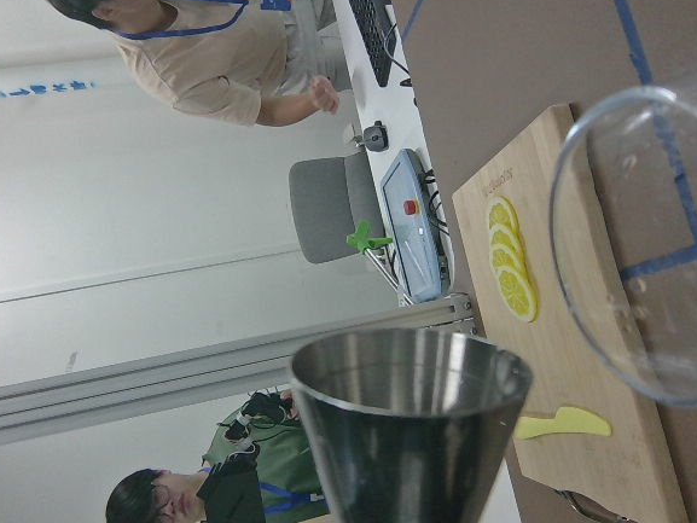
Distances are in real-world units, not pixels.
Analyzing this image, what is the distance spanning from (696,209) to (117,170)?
2663 mm

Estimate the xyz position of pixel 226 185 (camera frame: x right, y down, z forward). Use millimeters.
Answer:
(-585, -366, 2699)

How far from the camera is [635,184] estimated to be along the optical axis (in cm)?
38.7

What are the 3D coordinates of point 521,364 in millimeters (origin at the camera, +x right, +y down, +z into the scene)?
(64, 38, 208)

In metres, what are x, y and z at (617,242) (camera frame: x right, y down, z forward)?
(0.201, -0.014, 0.417)

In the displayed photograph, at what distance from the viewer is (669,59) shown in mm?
338

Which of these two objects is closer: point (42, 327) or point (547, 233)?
point (547, 233)

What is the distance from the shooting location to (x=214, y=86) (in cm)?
151.5

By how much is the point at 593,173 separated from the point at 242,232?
2335 mm

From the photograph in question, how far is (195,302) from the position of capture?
2.559 metres

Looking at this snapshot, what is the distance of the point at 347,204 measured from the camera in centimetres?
236.5

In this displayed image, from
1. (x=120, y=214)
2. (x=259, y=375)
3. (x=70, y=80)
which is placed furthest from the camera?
(x=120, y=214)

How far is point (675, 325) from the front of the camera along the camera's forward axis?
1.230ft

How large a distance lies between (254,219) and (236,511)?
1672mm

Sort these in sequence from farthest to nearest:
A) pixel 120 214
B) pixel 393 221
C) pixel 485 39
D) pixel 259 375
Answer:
pixel 120 214
pixel 393 221
pixel 259 375
pixel 485 39

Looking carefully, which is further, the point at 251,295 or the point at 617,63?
the point at 251,295

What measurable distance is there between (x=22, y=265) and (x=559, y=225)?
2.584m

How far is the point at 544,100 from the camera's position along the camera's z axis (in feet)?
1.566

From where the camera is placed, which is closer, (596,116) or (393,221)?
(596,116)

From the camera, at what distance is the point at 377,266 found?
128.3cm

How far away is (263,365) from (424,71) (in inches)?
16.65

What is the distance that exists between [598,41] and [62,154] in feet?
8.855

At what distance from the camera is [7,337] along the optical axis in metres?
2.410
